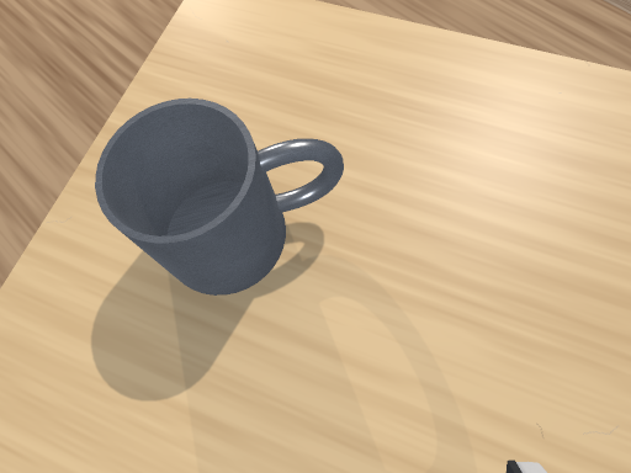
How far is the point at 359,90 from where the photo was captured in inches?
12.22

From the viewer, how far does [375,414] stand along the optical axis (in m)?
0.240

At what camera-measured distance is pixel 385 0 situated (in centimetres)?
33.6

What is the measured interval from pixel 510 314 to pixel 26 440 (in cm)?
24.7

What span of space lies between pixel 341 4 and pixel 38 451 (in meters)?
0.314

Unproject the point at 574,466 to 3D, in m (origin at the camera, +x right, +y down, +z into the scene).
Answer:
(0.113, 0.100, 0.223)

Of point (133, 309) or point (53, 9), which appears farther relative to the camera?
point (53, 9)

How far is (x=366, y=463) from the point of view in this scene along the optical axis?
23.3 cm

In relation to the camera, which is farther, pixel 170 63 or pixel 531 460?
pixel 170 63

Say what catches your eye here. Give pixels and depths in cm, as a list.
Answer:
- mug [195,182]: 28.5 cm

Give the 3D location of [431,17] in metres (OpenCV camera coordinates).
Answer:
(0.074, -0.140, 0.326)

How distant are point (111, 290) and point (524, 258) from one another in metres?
0.219

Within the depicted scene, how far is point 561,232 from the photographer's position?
0.263 m

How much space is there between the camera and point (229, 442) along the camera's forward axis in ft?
0.796

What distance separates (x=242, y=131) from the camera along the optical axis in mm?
217

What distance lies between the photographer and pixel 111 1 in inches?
14.33

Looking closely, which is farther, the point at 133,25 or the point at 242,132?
the point at 133,25

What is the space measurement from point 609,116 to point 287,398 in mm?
232
